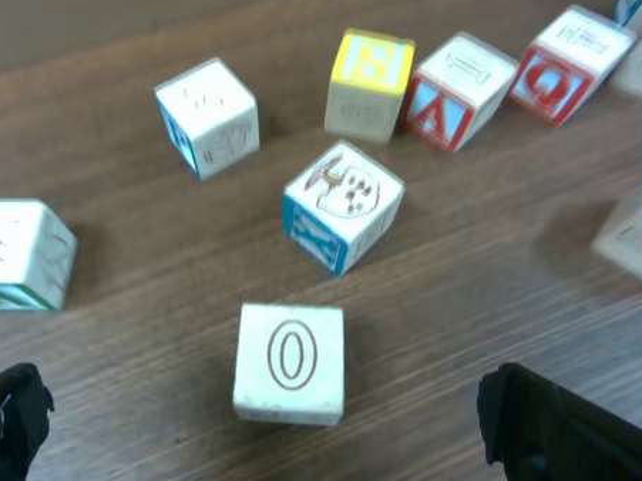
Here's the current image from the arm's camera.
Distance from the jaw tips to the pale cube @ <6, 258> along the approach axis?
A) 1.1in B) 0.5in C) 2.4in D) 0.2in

C)

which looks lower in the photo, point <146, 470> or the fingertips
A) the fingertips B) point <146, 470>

B)

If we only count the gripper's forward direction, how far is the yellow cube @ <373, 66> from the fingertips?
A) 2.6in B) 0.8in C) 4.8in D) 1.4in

C)

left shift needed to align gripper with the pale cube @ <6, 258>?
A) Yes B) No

A)

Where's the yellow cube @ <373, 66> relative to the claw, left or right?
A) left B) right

B)

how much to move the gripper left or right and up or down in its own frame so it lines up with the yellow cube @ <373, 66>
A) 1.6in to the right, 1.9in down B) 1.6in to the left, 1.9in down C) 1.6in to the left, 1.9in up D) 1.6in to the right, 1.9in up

D)

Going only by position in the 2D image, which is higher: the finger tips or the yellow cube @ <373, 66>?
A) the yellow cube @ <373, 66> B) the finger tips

A)

